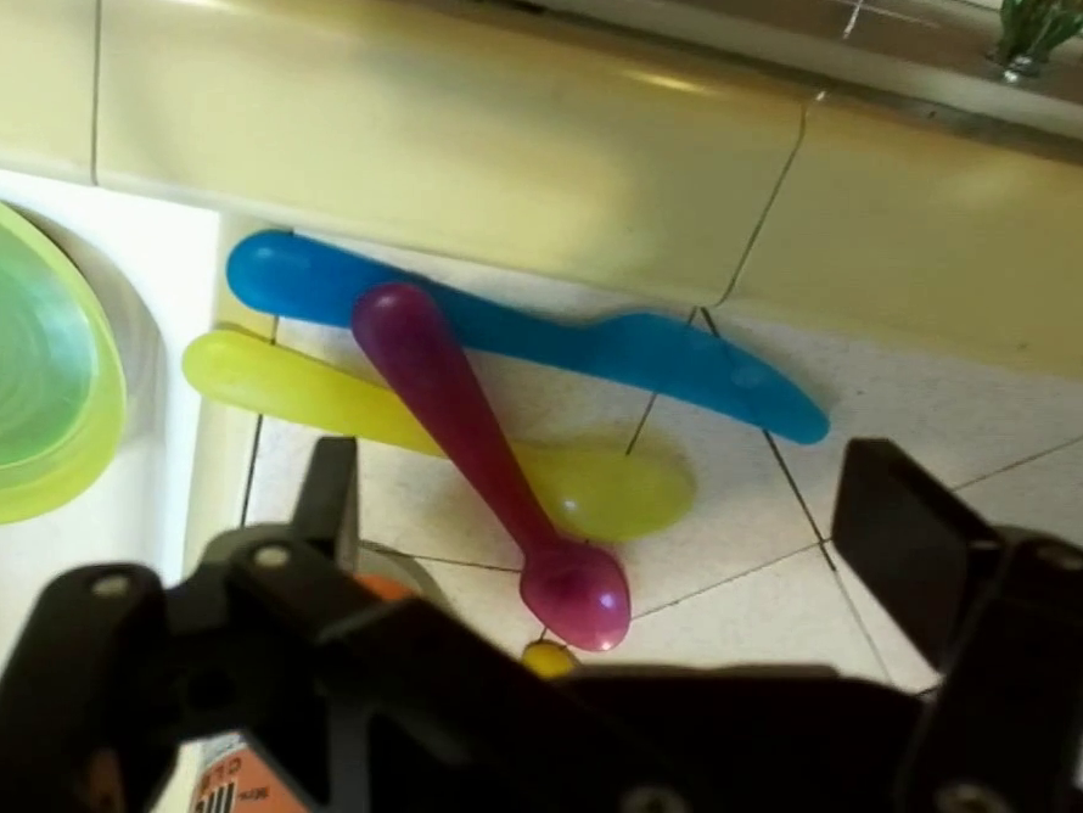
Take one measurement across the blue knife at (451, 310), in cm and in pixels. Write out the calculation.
Real size ≈ 16.5 cm
Edges: (229, 257), (813, 398)
Size in the image = √((813 - 229)² + (398 - 257)²) = 601 px
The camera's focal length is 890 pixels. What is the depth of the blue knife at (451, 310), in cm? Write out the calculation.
Distance = focal length × real size / size in the image = 890 × 16.5 / 601 = 24.4 cm
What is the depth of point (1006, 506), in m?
0.285
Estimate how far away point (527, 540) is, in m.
0.270
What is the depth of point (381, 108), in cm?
19.7
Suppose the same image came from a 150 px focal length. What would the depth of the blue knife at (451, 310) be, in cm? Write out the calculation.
Distance = focal length × real size / size in the image = 150 × 16.5 / 601 = 4.1 cm
